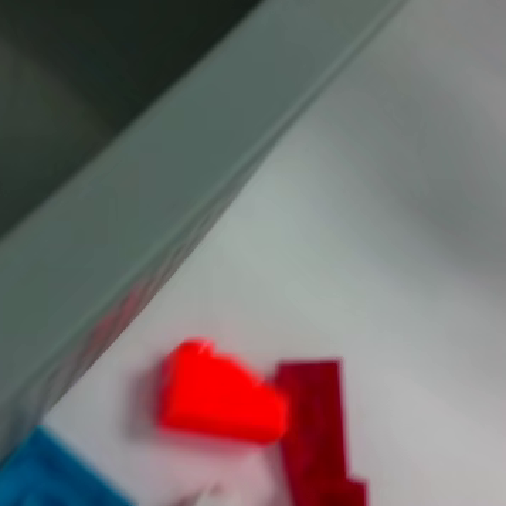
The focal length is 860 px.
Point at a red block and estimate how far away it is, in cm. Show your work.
Location: (217, 396)
Opposite edges: (158, 381), (289, 402)
Size in pixels = √((289 - 158)² + (402 - 381)²) = 133 px
Real size ≈ 3.4 cm
Distance = focal length × real size / size in pixels = 860 × 3.4 / 133 = 22.0 cm
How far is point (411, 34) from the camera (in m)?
0.297
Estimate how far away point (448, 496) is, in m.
0.238
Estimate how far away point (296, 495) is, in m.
0.227
